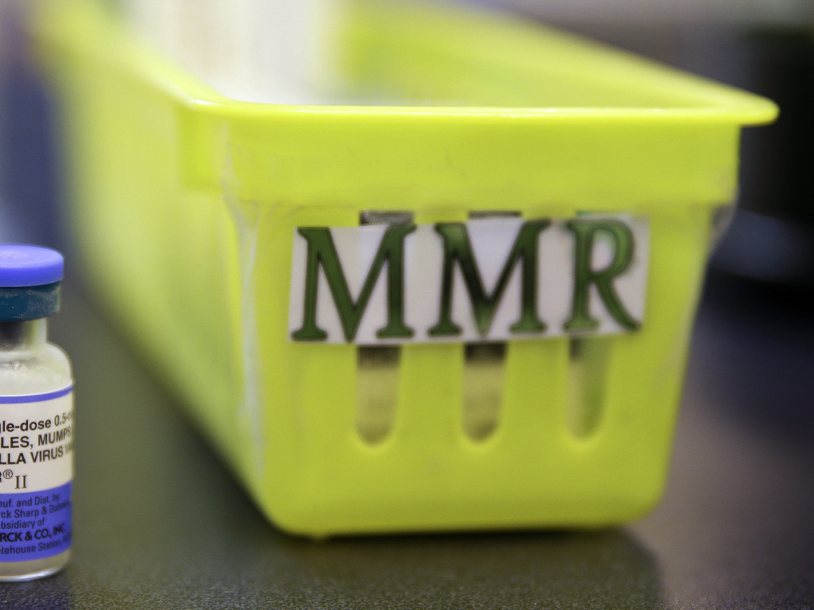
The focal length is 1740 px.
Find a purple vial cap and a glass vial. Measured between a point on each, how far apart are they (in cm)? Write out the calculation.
Purple vial cap: at (5, 265), depth ≈ 22.8 cm
Glass vial: at (3, 421), depth ≈ 22.8 cm
Gap in the image plane ≈ 2.0 cm
Depth gap = 22.8 − 22.8 = 0.0 cm
Distance = √(gap in the image plane² + depth gap²) = √(2.0² + 0.0²) = 2.0 cm
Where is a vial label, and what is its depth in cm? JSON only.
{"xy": [6, 475], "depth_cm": 22.9}
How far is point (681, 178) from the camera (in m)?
0.240
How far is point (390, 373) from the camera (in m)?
0.245
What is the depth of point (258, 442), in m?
0.247
